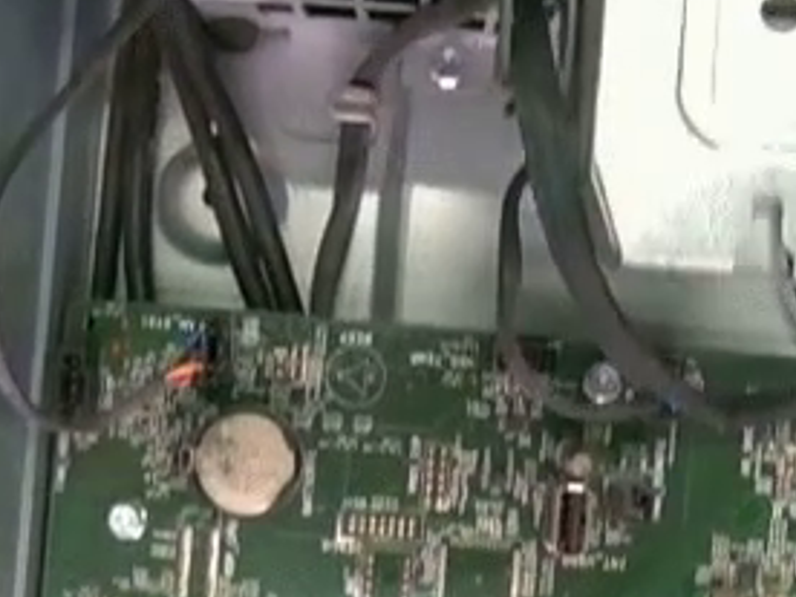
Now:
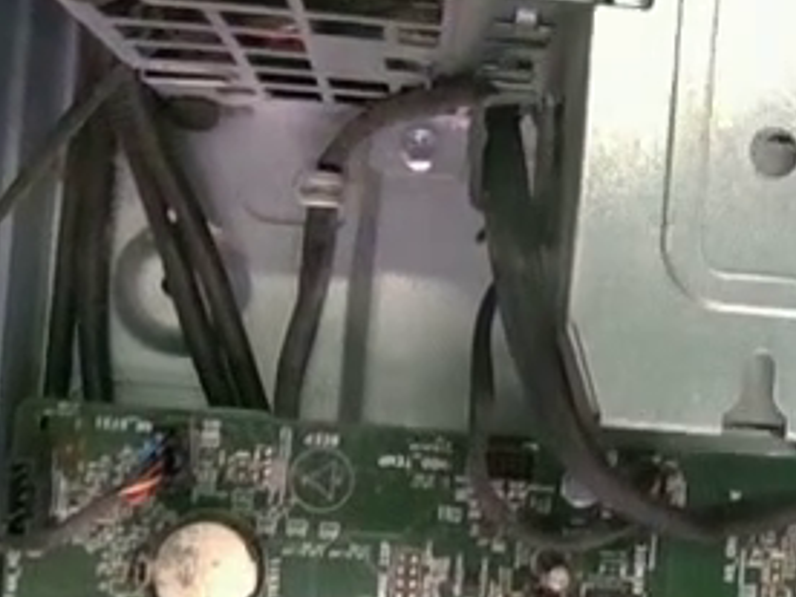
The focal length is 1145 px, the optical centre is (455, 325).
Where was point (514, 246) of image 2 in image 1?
[543, 110]
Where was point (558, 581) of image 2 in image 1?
[581, 466]
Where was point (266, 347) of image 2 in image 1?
[302, 257]
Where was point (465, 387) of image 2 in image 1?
[493, 287]
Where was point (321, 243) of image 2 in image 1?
[354, 157]
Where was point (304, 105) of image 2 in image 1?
[338, 25]
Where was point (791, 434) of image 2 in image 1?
out of view
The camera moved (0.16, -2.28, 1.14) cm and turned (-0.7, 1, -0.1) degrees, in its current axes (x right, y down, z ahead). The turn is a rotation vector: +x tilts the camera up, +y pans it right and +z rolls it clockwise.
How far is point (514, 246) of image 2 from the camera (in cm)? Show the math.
Same point in image 1: (543, 110)
Lens distortion: small
With the camera's turn undone = (543, 110) rotated by (0.7, -1, 0.1) degrees = (523, 96)
Shift in y = 96 - 246 = -150 px
Pixels from centre = 96 - 325 = -229 px
Depth = (focal length * move down - pixels from centre * move ahead) / shift = (1145 * (-2.28) - (-229) * 1.14) / (-150) = (-2610.6 - (-261.06)) / (-150) = -2349.54 / (-150) = 15.7 cm
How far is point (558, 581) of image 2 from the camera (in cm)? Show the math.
Same point in image 1: (581, 466)
Lens distortion: small
With the camera's turn undone = (581, 466) rotated by (0.7, -1, 0.1) degrees = (560, 452)
Shift in y = 452 - 581 = -129 px
Pixels from centre = 452 - 325 = 127 px
Depth = (focal length * move down - pixels from centre * move ahead) / shift = (1145 * (-2.28) - 127 * 1.14) / (-129) = (-2610.6 - 144.78) / (-129) = -2755.38 / (-129) = 21.4 cm
